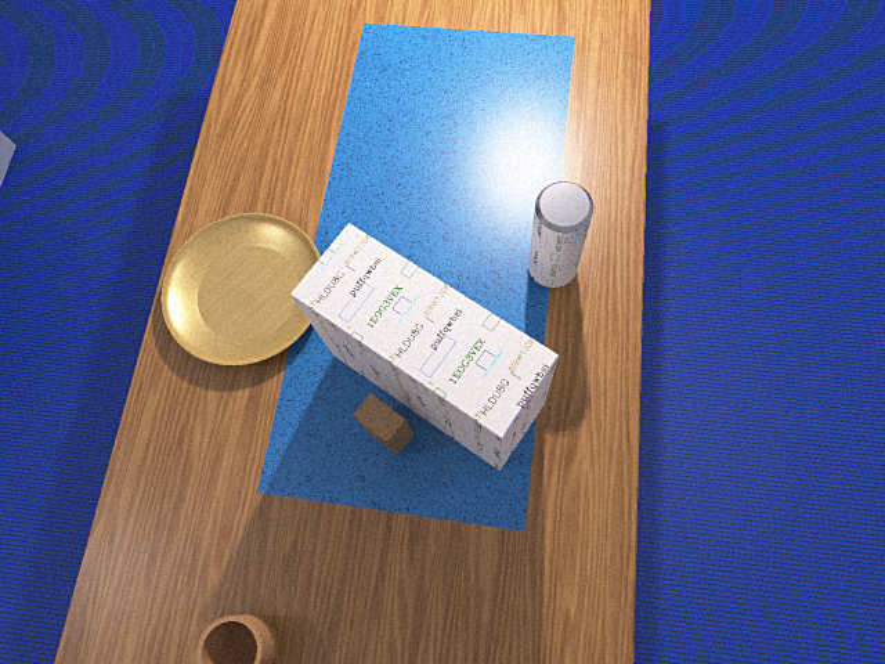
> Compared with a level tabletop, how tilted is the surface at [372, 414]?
0 deg
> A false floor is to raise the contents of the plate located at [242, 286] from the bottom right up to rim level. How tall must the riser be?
1.8 centimetres
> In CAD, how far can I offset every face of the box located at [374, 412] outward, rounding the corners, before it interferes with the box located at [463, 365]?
1.7 centimetres
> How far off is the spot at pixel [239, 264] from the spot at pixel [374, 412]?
26.3 centimetres
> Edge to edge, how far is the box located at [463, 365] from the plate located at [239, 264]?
3.5 centimetres
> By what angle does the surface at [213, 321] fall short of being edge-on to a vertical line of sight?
89 deg
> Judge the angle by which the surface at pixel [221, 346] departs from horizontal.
23 deg
